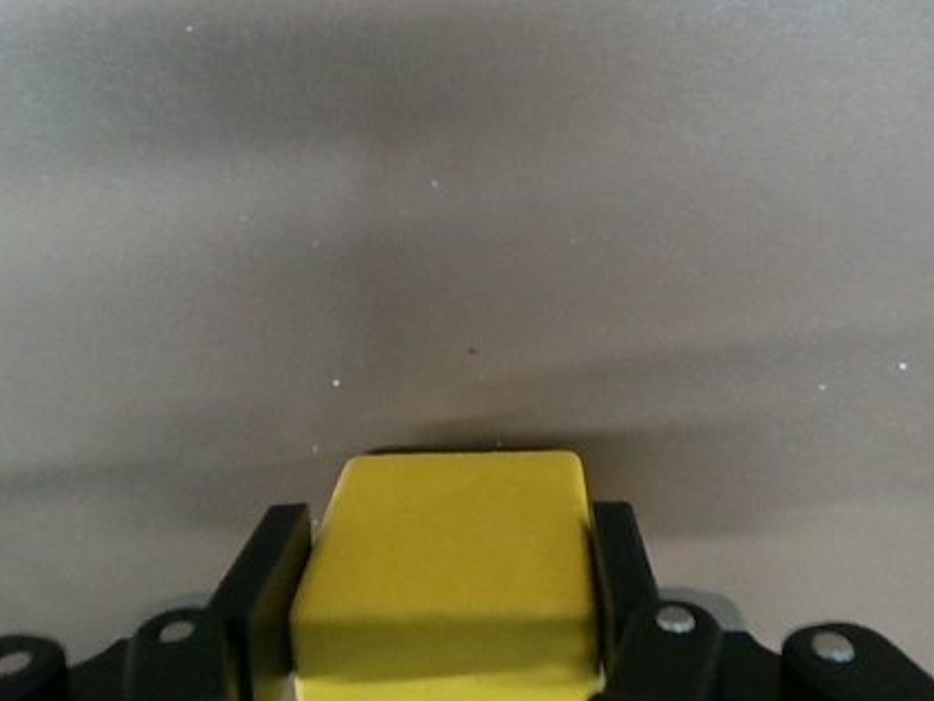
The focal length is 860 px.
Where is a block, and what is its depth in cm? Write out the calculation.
Location: (441, 585)
Edge pixels: (289, 605), (598, 605)
Apparent span = 598 − 289 = 309 px
Real span ≈ 4.7 cm
Depth = focal length × real span / apparent span = 860 × 4.7 / 309 = 13.1 cm
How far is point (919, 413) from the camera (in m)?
0.172
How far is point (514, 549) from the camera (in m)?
0.139
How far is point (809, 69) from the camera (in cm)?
15.4
